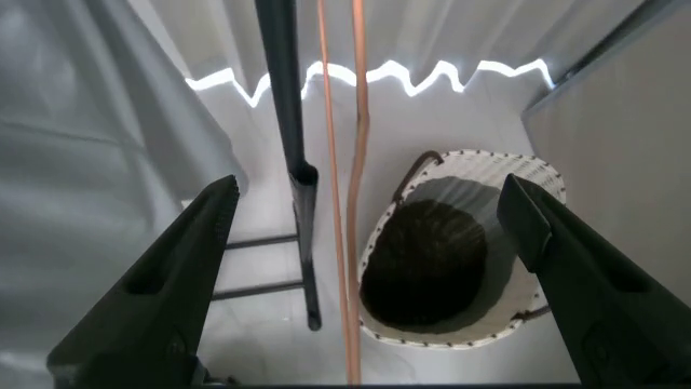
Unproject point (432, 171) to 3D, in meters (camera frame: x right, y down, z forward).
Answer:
(0.184, -0.045, 0.727)

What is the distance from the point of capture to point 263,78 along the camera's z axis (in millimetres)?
1197

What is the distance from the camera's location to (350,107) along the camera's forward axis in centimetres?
125.1

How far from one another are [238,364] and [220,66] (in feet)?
3.110

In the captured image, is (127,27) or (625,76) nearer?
(127,27)

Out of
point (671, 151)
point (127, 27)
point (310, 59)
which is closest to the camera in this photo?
point (127, 27)

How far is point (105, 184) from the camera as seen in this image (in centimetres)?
37.9

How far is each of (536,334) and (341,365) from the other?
0.612 meters

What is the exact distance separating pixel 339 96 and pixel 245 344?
34.25 inches

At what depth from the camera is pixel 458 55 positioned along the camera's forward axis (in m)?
1.212

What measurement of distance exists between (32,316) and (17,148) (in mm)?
151

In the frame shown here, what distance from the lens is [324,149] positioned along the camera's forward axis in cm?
119.0

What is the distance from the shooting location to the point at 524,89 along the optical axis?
136.1cm

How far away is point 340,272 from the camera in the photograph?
1059 millimetres

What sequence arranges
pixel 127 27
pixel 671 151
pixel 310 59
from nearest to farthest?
pixel 127 27
pixel 671 151
pixel 310 59

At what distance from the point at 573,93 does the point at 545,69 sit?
0.859 feet

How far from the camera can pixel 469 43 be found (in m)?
1.146

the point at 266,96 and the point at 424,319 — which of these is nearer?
the point at 424,319

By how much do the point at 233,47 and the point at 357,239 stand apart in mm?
687

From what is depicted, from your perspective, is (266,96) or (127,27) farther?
(266,96)

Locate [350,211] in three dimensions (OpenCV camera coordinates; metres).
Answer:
(0.019, 0.059, 1.108)

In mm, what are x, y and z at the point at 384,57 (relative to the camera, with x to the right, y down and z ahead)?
(141, -468, 1207)

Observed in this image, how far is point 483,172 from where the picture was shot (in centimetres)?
81.5
